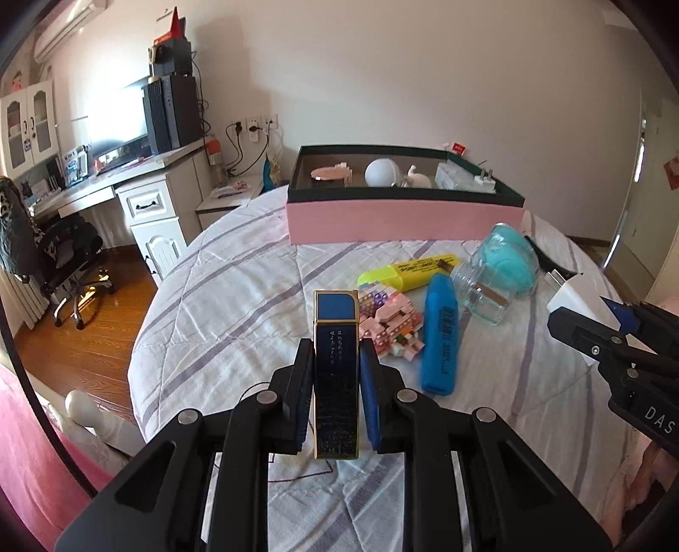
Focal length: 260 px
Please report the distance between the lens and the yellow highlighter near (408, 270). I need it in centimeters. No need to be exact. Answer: 21 cm
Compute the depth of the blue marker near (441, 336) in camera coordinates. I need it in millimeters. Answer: 153 mm
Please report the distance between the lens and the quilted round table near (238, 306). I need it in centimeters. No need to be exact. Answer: 19 cm
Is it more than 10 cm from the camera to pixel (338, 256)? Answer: yes
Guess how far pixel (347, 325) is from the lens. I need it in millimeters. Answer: 113 mm
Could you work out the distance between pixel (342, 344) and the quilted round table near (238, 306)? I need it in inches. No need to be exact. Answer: 4 in
